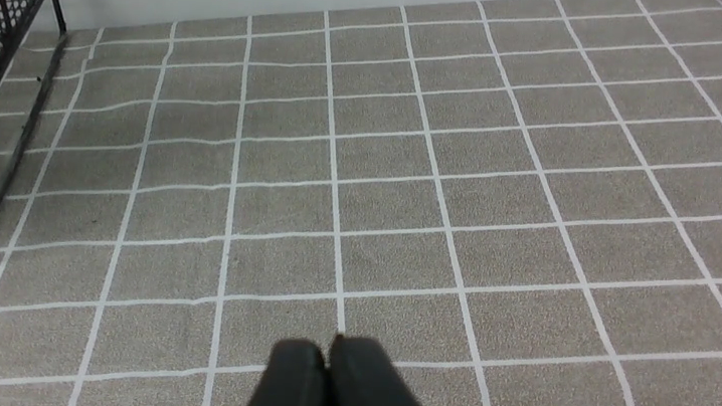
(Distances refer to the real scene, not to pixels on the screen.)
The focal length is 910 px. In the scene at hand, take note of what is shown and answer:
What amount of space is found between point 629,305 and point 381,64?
0.719ft

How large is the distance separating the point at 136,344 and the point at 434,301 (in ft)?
0.388

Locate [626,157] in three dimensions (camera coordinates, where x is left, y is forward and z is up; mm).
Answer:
(-126, 446, 22)

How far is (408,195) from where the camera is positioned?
42.4cm

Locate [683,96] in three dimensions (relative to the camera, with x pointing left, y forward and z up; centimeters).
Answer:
(-16.8, 49.0, 5.6)

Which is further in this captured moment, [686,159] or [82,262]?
[686,159]

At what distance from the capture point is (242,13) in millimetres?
585

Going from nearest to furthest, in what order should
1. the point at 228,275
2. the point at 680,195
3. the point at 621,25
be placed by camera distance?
the point at 228,275 → the point at 680,195 → the point at 621,25

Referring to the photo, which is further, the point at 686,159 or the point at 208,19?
the point at 208,19

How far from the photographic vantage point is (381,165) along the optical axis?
0.444m

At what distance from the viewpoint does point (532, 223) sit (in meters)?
0.406

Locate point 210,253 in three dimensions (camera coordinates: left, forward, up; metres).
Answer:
(0.065, 0.391, -0.022)

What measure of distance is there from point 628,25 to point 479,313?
0.892 ft

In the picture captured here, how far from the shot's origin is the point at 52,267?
385mm

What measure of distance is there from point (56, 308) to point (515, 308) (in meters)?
0.183

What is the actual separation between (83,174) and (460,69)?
216 mm

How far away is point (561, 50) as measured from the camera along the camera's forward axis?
0.533 m

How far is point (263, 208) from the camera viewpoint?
0.417 m

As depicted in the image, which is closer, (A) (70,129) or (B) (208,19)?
(A) (70,129)

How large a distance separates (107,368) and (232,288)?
2.39 inches

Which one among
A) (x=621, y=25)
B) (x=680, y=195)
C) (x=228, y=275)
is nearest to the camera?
(x=228, y=275)

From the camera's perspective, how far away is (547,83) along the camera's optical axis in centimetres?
50.3

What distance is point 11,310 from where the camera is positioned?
36.4cm
